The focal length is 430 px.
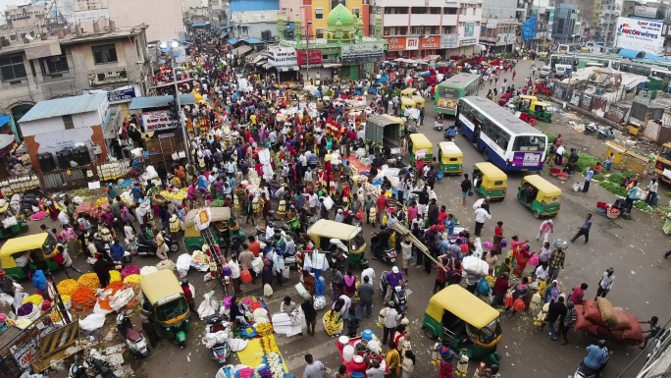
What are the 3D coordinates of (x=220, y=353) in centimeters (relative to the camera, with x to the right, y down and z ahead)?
(-280, 400, 1046)

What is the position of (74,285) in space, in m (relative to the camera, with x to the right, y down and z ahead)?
(-8.09, 2.97, 13.33)

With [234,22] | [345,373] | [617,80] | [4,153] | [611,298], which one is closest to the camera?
[345,373]

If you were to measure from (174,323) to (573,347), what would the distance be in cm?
1031

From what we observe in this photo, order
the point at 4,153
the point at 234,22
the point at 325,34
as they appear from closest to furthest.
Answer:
the point at 4,153 → the point at 325,34 → the point at 234,22

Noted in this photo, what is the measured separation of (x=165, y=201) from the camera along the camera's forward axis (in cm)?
1683

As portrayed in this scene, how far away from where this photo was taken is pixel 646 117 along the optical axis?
30.2 metres

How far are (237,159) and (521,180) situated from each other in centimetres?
1438

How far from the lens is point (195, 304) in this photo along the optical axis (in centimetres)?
1275

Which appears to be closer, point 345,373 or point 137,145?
point 345,373

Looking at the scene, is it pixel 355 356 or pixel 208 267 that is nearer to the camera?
pixel 355 356

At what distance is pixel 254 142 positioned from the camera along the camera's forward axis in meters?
24.1

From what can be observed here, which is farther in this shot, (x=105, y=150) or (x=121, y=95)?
(x=121, y=95)

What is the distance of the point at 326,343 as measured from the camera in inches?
447

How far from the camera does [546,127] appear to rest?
31.7 metres

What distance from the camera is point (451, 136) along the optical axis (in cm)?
2698

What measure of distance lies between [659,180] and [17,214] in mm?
29364

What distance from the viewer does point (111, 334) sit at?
38.8 feet

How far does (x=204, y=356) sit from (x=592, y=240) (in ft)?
47.1

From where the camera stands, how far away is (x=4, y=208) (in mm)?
17156

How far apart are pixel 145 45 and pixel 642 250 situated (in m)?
40.3

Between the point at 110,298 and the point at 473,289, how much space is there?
1055cm

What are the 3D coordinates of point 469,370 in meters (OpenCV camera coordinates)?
(3.23, 4.38, 10.41)
